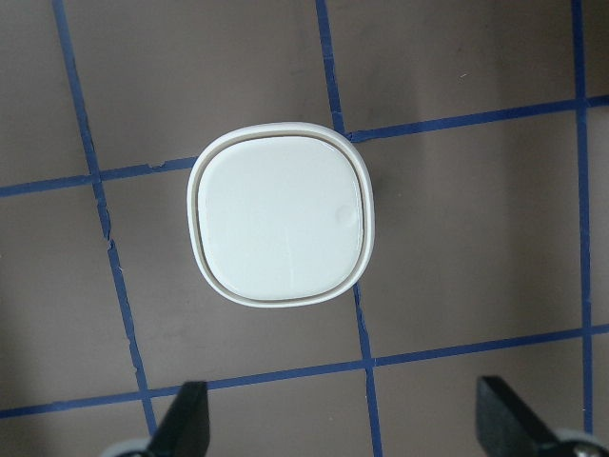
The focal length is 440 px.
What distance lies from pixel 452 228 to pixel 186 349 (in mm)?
305

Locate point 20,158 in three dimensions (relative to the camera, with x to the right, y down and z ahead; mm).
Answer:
(-281, -65, 424)

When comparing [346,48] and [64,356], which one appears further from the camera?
[64,356]

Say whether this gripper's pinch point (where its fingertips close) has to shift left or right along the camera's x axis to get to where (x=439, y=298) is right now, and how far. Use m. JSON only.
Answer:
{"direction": "right", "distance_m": 0.124}

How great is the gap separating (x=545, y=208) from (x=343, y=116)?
0.740 feet

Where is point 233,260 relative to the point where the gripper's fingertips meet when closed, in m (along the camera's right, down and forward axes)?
(-0.065, -0.036, 0.149)

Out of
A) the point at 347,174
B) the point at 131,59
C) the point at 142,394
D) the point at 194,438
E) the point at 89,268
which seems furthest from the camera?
the point at 142,394

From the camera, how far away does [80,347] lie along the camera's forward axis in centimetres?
46.4

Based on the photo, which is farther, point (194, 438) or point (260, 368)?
point (260, 368)

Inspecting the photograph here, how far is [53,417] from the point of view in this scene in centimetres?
47.9

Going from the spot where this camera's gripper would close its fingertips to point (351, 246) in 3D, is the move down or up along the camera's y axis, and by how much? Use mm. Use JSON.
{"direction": "up", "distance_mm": 46}

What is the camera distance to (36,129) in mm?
419

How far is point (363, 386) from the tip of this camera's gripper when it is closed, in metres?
0.341

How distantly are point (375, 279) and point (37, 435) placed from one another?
1.347 feet

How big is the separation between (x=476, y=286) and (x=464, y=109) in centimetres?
18.0

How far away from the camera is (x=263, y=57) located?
0.413 meters

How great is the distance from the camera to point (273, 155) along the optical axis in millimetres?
297

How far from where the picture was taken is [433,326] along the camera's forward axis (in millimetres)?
466

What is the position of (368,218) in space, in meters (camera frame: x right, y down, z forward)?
(0.041, -0.005, 0.309)

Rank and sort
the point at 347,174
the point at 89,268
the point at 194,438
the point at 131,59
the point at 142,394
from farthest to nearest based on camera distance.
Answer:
the point at 142,394, the point at 89,268, the point at 131,59, the point at 347,174, the point at 194,438

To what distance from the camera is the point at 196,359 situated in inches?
18.46

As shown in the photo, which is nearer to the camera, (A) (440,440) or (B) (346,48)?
(B) (346,48)

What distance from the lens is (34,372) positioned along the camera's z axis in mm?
469

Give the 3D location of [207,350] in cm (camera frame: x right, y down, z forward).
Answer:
(-10.9, 13.3, 46.7)

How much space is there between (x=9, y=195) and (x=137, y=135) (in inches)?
5.59

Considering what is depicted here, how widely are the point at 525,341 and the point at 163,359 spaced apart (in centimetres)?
38.8

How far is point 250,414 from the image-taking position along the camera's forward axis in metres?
0.482
